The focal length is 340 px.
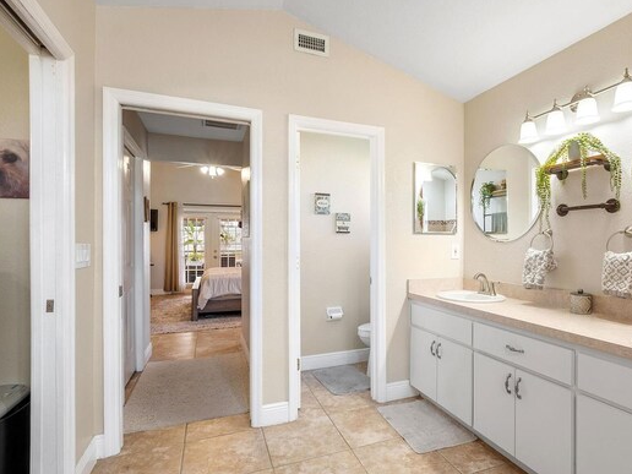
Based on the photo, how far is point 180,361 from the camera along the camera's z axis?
3.69 metres

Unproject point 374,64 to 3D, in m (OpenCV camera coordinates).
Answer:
(0.46, -1.32, 2.65)

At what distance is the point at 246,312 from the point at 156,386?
96 centimetres

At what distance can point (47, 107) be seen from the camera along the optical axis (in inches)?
66.6

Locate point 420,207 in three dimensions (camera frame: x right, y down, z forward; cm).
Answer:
(85, -24, 273)

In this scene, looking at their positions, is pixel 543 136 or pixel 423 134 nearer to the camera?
pixel 543 136

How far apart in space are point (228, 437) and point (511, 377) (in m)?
1.76

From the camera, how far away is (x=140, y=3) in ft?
7.17

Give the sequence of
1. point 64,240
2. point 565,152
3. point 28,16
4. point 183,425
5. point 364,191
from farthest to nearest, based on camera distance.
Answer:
point 364,191 > point 183,425 > point 565,152 > point 64,240 > point 28,16

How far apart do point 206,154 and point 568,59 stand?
385 cm

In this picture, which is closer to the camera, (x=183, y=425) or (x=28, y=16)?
(x=28, y=16)

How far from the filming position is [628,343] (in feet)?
4.09

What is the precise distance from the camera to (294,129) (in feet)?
8.01

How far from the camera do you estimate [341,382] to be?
3.01 metres

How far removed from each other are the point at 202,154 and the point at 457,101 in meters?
3.08

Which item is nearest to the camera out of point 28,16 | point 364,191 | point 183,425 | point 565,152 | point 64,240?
point 28,16

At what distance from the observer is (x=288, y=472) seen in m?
1.86

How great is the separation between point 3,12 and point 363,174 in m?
2.78

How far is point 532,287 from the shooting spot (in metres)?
2.11

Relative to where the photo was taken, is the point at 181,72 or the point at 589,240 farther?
the point at 181,72

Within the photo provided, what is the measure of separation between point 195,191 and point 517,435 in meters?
8.17

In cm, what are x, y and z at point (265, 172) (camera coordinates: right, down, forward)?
(-33, -44, 238)

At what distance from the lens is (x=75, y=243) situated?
5.88 ft
